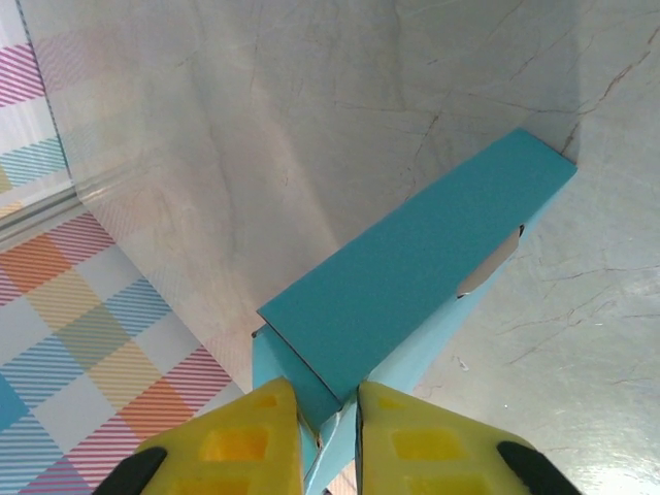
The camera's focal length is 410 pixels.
Find the distance between the box seen at (413,277) and the camera. Measure in inches.
=> 4.0 inches
Find the distance between the spot at (402,85) and the camera. Measure in inches.
=> 6.7 inches
Find the distance between the spot at (567,61) and the camera. Measure in inches.
=> 5.0 inches
Find the distance between the spot at (185,455) and the camera. Measure in inches.
=> 2.4 inches
Find the distance between the spot at (353,340) and the camera. Measure in inches.
=> 3.5 inches
Find the distance between the spot at (271,145) and the camera. Measure in inches.
=> 9.8 inches
which one is more distant the spot at (592,297) or the spot at (657,123)
=> The spot at (592,297)
How distant is the spot at (567,61) from the box seen at (413,277), in inches?
=> 3.6 inches
